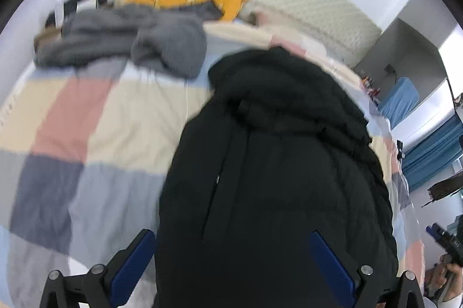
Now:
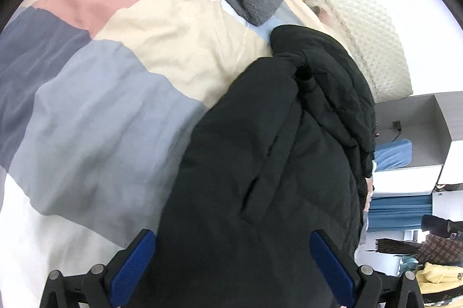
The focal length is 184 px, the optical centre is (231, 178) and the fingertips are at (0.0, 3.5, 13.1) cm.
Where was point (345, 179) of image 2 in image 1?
[318, 168]
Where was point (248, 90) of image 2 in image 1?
[183, 151]
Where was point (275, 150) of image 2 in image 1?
[221, 185]
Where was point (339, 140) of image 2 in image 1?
[307, 133]
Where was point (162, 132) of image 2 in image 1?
[148, 204]
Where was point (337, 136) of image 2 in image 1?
[301, 131]
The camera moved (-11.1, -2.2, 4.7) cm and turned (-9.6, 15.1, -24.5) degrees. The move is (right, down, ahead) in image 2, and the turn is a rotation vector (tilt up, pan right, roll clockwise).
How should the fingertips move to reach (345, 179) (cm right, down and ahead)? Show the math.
Match in image 1: (318, 168)
Lens distortion: too large to triangulate
Estimated depth: about 26.0 cm
Right of the camera: about 18.7 cm
Down from the camera: about 0.2 cm
Offset = (right, down, depth) - fingertips = (18.7, 0.2, 26.0) - (0.0, 3.5, 13.1) = (18.7, -3.3, 12.9) cm
Is that point where the fingertips would close? no
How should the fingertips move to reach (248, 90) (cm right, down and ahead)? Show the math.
Match in image 1: (183, 151)
Lens distortion: small
With the camera's turn undone = (183, 151) rotated by (9.6, -15.1, 24.5) degrees = (149, 83)
Disparity in x = 149 - 248 = -99 px
Pixels from centre = 149 - 231 = -82 px
Depth = (focal length * move right - pixels from centre * move ahead) / disparity = (184 * (-11.1) - (-82) * 4.7) / (-99) = (-2042.4 - (-385.4)) / (-99) = -1657 / (-99) = 16.7 cm
Right of the camera: about 1.7 cm
Down from the camera: about -8.7 cm
Offset = (right, down, depth) - fingertips = (1.7, -8.7, 16.7) - (0.0, 3.5, 13.1) = (1.7, -12.2, 3.6) cm
Is that point where the fingertips would close? no
